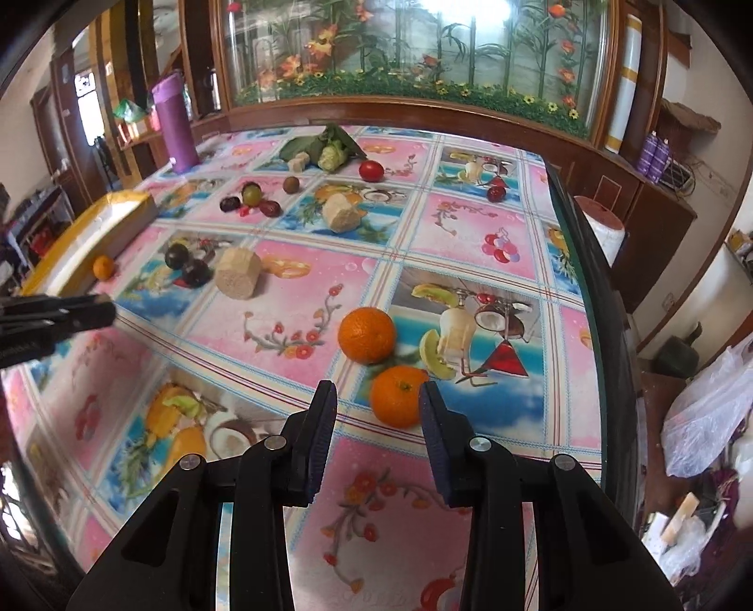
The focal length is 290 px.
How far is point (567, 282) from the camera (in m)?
0.236
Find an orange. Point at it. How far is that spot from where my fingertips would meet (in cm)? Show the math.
Where the fingertips would meet: pixel (376, 393), depth ~ 12.9 cm
Orange: pixel (399, 398), depth ~ 14.3 cm
Ahead = object depth - fingertip depth = 14.3 - 12.9 = 1.4 cm
Right of the fingertips ~ 1.2 cm
Down from the fingertips ~ 0.7 cm
Straight-line distance = sqrt(ahead**2 + right**2 + down**2) = sqrt(1.4**2 + 1.2**2 + 0.7**2) = 2.0 cm
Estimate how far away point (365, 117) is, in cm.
105.0
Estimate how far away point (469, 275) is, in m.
0.238
